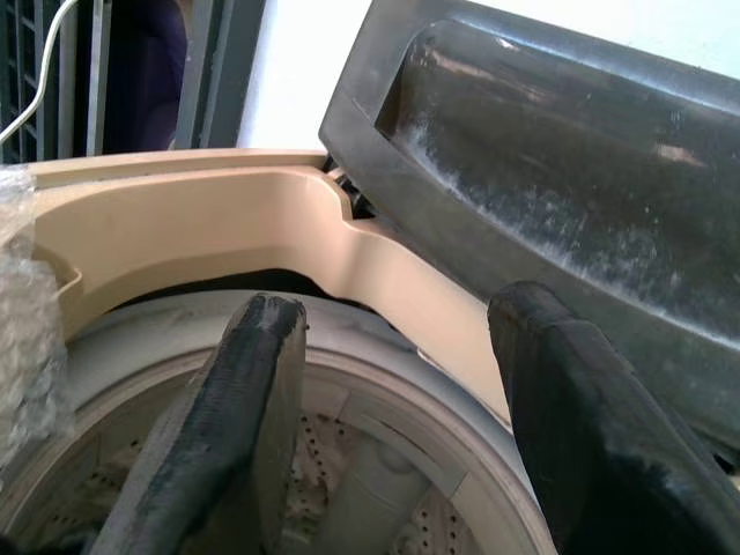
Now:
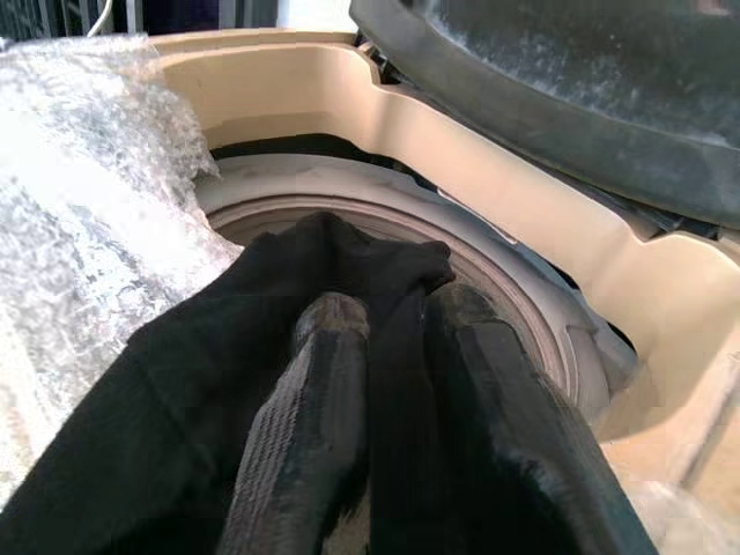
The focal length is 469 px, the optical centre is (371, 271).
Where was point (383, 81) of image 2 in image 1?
[355, 215]
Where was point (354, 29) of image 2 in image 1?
[323, 151]
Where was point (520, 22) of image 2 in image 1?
[526, 173]
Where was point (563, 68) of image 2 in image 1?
[580, 234]
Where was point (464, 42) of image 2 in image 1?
[455, 183]
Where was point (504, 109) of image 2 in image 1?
[506, 273]
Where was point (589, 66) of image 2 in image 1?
[614, 236]
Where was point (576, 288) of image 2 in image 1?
hidden
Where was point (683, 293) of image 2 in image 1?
out of view
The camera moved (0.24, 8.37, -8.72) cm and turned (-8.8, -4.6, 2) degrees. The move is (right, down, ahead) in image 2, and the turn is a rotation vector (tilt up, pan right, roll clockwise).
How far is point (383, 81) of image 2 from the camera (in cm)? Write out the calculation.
Match in image 1: (355, 215)
Lens distortion: small
Without the rotation = (355, 215) rotated by (8.8, 4.6, -2) degrees = (390, 140)
Disparity in y = 140 - 81 = 59 px
Pixels from centre = 140 - 271 = -131 px
Depth = (focal length * move down - pixels from centre * move ahead) / disparity = (469 * 8.37 - (-131) * (-8.72)) / 59 = (3925.53 - 1142.32) / 59 = 2783.21 / 59 = 47.2 cm
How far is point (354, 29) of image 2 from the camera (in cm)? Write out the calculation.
Match in image 1: (323, 151)
Lens distortion: small
Without the rotation = (323, 151) rotated by (8.8, 4.6, -2) degrees = (354, 73)
Disparity in y = 73 - 29 = 44 px
Pixels from centre = 73 - 271 = -198 px
Depth = (focal length * move down - pixels from centre * move ahead) / disparity = (469 * 8.37 - (-198) * (-8.72)) / 44 = (3925.53 - 1726.56) / 44 = 2198.97 / 44 = 50.0 cm
